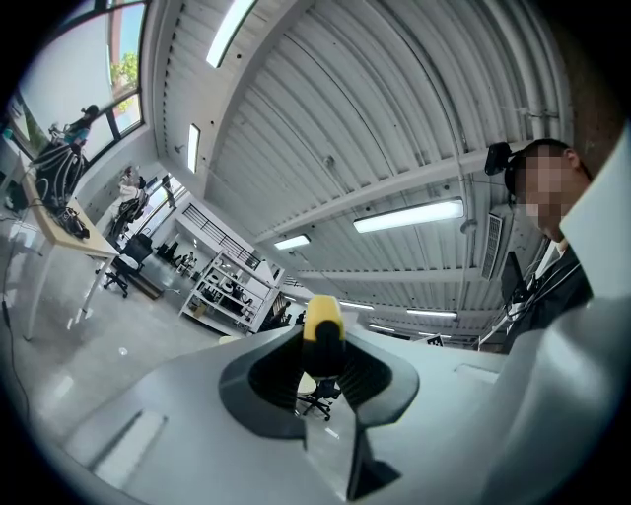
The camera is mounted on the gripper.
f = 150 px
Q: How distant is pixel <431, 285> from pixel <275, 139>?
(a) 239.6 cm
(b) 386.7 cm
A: b
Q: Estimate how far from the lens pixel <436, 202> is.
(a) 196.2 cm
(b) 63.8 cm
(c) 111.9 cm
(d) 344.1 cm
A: c
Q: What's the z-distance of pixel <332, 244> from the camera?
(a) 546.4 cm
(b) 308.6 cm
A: b
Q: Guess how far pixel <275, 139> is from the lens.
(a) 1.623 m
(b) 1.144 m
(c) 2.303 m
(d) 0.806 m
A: a
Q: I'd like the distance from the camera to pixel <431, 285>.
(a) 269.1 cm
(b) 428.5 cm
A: a
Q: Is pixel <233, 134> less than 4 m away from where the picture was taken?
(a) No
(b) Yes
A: b
